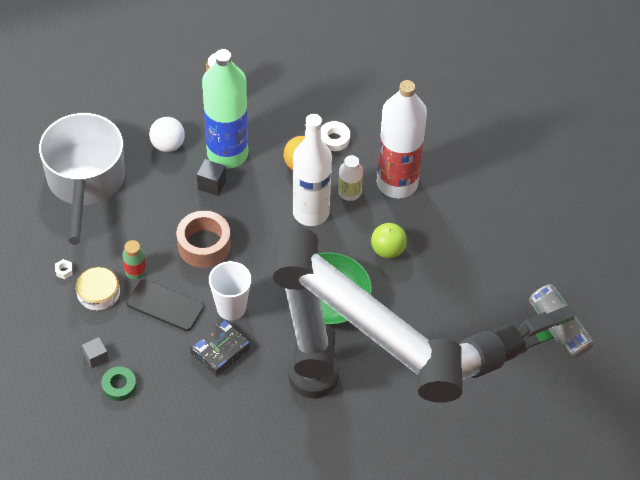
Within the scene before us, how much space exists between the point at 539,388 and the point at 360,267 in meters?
0.424

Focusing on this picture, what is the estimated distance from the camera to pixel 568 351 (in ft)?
8.915

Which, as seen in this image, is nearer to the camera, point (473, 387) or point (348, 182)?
point (473, 387)

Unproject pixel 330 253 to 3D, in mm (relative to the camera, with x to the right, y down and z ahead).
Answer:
(21, 27, 3063)

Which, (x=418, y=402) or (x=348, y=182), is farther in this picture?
(x=348, y=182)

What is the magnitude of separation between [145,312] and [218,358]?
0.189m

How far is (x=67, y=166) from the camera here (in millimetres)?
3228

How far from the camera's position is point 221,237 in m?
3.081

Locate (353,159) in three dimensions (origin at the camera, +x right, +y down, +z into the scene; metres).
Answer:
(0.068, -0.164, 3.129)

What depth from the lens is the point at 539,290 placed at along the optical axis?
9.011 feet

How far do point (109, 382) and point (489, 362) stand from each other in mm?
768

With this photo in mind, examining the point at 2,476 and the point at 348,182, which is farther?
the point at 348,182

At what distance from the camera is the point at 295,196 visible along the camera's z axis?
310.6 cm

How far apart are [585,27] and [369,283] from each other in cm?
88.9

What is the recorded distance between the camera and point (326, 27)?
346.8cm

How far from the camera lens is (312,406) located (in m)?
2.924

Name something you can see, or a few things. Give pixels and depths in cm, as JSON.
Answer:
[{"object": "cup", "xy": [230, 289], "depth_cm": 303.9}, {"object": "phone", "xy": [165, 305], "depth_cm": 303.5}]

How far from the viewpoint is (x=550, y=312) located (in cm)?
269.5
